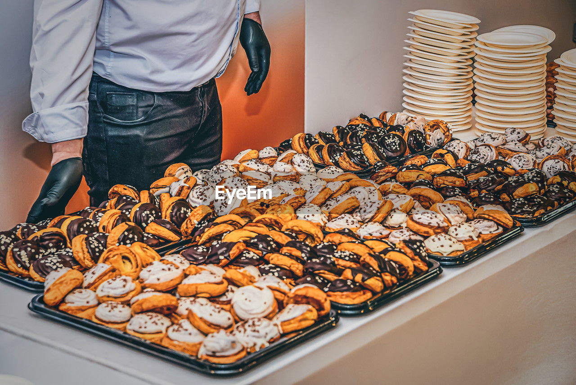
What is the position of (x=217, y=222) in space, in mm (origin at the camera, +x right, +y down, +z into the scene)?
(-164, 69, 1162)

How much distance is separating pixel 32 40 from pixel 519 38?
213cm

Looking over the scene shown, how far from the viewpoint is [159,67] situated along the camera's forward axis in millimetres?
1723

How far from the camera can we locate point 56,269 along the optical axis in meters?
1.02

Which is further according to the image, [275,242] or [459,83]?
[459,83]

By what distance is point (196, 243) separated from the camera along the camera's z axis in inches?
44.7

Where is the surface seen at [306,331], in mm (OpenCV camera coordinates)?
(31, 233, 839)

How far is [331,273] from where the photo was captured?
98 centimetres

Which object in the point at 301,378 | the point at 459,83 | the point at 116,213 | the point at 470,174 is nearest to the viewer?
the point at 301,378

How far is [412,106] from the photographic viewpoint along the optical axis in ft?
8.34

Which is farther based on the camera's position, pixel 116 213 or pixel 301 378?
pixel 116 213

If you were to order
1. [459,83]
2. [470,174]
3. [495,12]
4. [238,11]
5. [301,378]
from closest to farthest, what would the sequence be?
[301,378]
[470,174]
[238,11]
[459,83]
[495,12]

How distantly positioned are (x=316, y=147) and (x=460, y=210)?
0.74 meters

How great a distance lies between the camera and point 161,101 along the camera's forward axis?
5.90ft

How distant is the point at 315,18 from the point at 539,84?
3.51 feet

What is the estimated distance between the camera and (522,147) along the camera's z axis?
1.94 meters

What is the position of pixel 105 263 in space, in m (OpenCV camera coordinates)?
(-0.36, 0.14, 0.99)

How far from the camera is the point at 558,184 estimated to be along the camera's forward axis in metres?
1.50

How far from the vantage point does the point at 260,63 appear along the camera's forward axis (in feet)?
6.86

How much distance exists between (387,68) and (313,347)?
2028 millimetres

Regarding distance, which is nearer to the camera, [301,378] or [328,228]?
[301,378]

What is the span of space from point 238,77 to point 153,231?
1.37m

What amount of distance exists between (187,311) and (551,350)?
3.67ft
